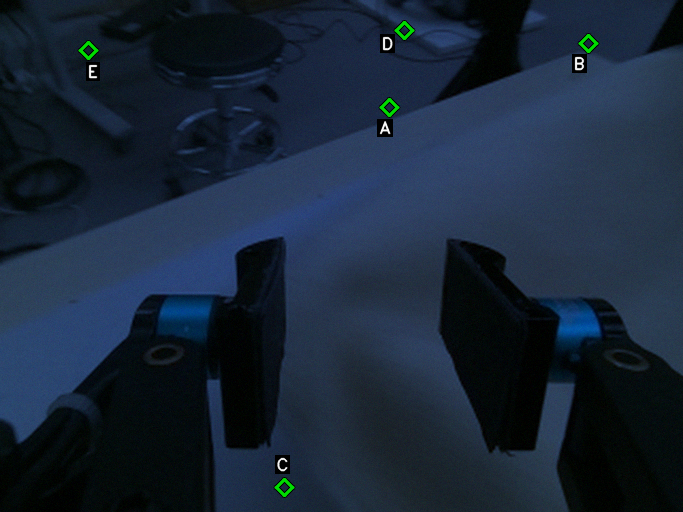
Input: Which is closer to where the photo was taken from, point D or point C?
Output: point C
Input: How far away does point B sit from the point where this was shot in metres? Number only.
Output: 2.04
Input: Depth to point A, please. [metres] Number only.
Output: 1.64
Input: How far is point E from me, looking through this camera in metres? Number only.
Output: 1.81
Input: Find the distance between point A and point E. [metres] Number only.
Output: 1.24
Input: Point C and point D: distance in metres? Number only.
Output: 2.11
